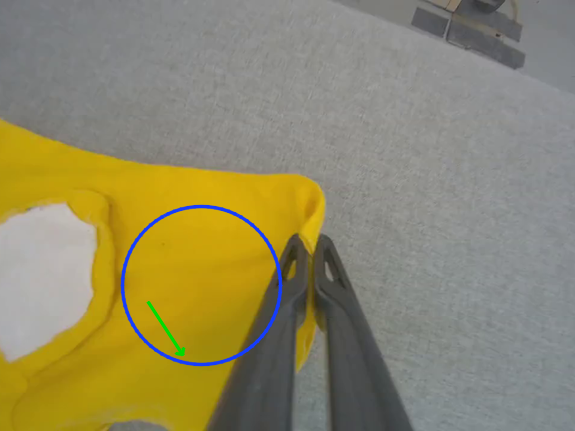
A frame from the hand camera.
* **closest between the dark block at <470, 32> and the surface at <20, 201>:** surface at <20, 201>
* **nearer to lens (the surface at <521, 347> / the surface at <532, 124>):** surface at <521, 347>
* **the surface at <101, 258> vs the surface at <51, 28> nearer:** surface at <101, 258>
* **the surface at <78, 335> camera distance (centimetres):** 14
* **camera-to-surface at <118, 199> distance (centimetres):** 15
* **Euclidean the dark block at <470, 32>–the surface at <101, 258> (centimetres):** 79
